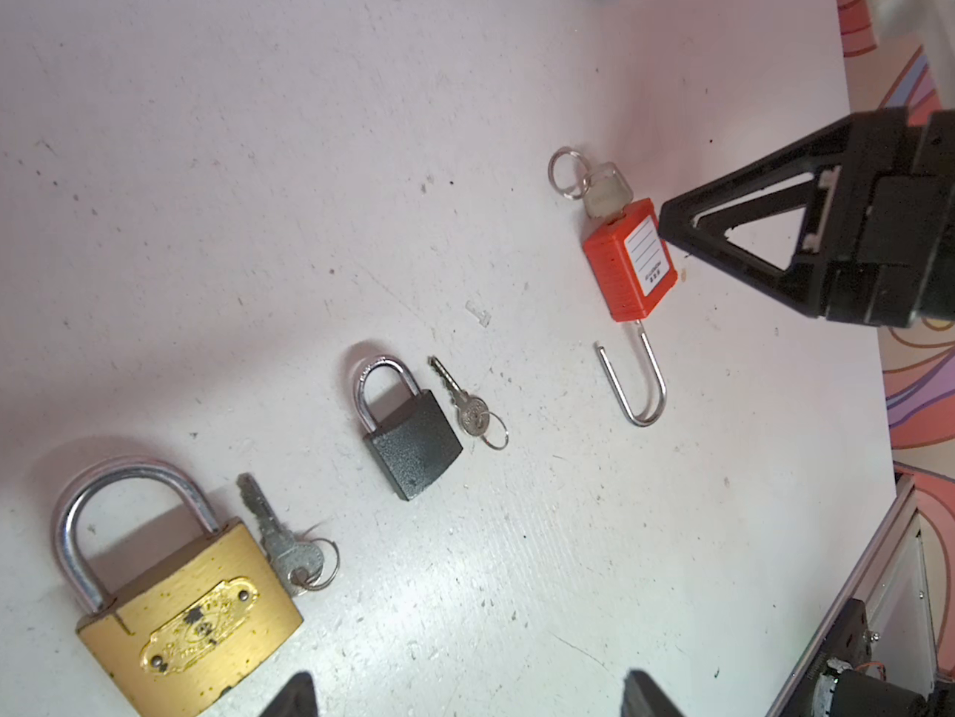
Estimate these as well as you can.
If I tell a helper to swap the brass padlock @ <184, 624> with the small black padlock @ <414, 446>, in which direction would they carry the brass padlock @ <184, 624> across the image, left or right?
Right

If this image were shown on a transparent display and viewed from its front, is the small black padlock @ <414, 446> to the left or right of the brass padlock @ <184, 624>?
Right

